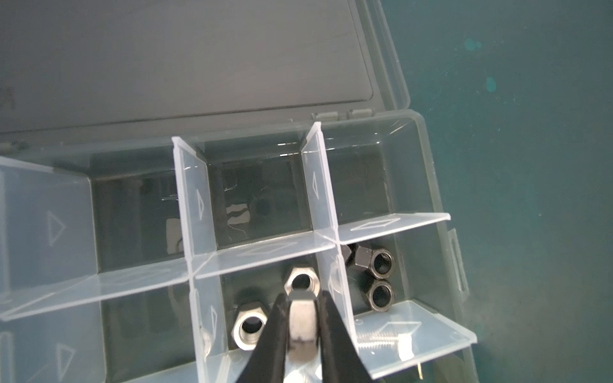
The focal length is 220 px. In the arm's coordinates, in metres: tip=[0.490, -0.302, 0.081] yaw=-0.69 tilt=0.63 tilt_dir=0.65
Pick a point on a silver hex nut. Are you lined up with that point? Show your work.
Silver hex nut: at (301, 320)
Spot straight below the gripper: (301, 309)
Offset right in the picture: about -0.003 m
Offset up in the picture: about 0.002 m
Picture right, in the arm's axes = (cos(yaw), sin(yaw)) = (cos(-0.69), sin(-0.69)) = (0.771, -0.637)
Picture up, in the arm's axes = (-sin(yaw), cos(yaw)) = (0.637, 0.771)
Move = offset right * picture right + offset up * picture up = -0.003 * (0.771, -0.637) + 0.002 * (0.637, 0.771) = (-0.001, 0.003) m
Target = tip + move = (0.490, -0.302) + (-0.001, 0.003) = (0.489, -0.299) m
Distance to move = sqrt((-0.001)^2 + 0.003^2) = 0.003 m
Lined up (within 0.02 m)? 0.003 < 0.02, so yes
